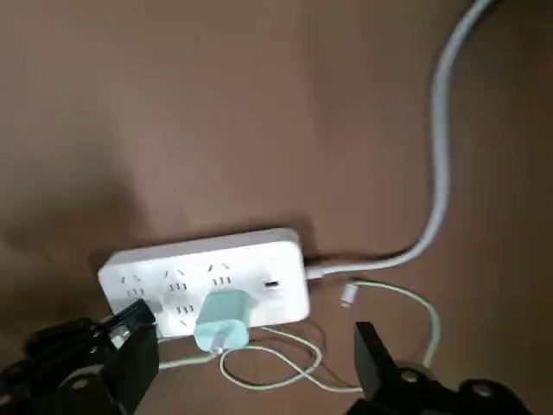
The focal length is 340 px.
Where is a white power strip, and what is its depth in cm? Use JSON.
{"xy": [174, 276], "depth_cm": 29.8}
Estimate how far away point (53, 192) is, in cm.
29.7
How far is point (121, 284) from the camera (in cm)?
30.2
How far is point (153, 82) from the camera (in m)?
0.263
